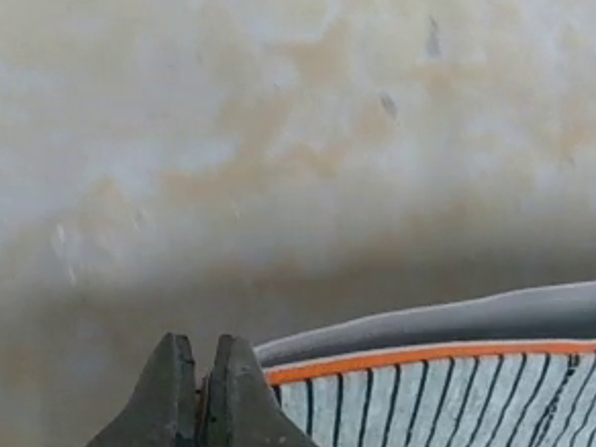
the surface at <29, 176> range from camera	188 millimetres
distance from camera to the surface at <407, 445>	216 millimetres
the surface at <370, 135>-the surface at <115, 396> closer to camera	the surface at <115, 396>
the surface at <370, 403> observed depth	198 millimetres
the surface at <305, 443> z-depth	101 millimetres
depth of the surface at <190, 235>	212 millimetres
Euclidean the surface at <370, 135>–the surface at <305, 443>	152 millimetres
